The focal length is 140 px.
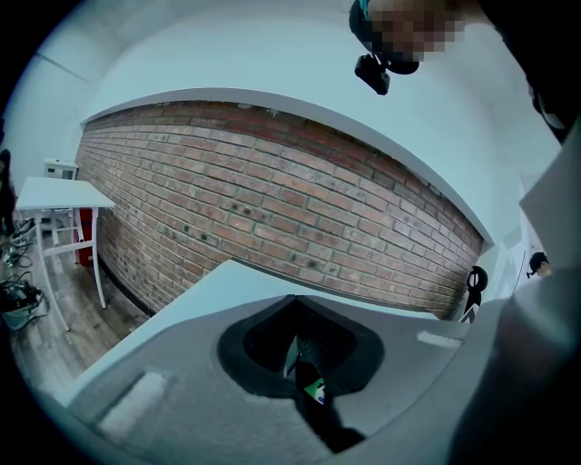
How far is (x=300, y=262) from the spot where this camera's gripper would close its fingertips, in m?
0.460

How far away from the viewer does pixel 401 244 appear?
0.559m

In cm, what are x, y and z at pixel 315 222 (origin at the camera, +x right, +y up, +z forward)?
(9.3, 2.7, 54.8)

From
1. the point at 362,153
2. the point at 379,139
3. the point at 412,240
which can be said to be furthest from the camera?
the point at 412,240

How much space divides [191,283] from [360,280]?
0.825 meters

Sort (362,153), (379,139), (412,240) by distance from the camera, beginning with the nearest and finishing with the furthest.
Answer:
(379,139)
(362,153)
(412,240)

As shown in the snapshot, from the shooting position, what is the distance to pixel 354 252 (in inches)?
22.03

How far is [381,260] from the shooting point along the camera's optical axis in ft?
1.851

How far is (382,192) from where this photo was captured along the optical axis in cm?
53.7

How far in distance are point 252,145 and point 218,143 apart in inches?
6.62

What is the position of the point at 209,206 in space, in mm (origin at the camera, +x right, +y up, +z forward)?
(-362, 96, 540)

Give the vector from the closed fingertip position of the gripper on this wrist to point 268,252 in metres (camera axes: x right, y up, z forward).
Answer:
(-0.108, -0.048, 0.447)

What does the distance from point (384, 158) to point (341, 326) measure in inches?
28.09

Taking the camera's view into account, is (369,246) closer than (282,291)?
No

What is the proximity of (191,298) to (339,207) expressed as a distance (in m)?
0.574

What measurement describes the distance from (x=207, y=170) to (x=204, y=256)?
390mm

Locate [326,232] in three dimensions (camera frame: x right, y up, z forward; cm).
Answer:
(13.9, -1.4, 55.1)

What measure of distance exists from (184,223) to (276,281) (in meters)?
0.500

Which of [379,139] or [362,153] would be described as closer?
[379,139]

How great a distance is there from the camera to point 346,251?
0.559 meters

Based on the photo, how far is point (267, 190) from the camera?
1.759ft

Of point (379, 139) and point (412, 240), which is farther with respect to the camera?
point (412, 240)

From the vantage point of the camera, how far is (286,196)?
0.539 metres

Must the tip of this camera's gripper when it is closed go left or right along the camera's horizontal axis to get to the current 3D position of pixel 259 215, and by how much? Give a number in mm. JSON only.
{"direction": "left", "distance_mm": 143}

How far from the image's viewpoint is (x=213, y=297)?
0.292m

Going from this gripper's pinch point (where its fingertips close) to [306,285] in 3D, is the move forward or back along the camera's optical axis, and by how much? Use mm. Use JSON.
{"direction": "forward", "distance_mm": 423}

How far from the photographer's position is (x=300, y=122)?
50.7 cm
